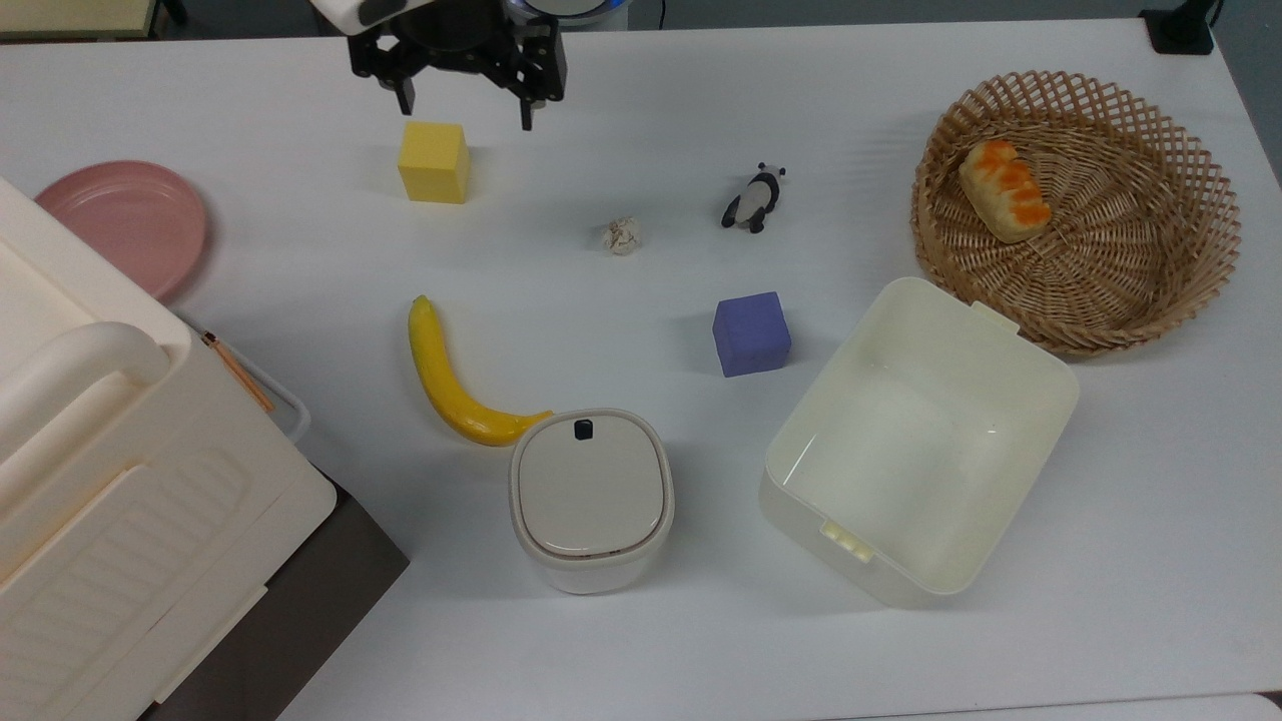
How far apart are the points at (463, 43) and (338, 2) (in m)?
0.099
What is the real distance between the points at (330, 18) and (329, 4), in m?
0.008
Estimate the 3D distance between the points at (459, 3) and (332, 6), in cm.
8.1
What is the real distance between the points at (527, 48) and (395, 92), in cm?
11.7
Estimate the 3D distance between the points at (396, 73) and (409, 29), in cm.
8.3
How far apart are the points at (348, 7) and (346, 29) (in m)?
0.014
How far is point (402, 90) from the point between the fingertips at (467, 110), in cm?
5.3
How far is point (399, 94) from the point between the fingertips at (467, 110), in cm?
5.4
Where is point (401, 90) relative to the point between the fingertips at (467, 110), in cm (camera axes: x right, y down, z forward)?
-4.2, -0.5, -3.4
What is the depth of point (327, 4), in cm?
48.9
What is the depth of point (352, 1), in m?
0.487
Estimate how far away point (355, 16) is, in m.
0.496
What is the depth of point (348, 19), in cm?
49.5
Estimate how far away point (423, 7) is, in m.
0.539
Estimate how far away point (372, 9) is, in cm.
50.0
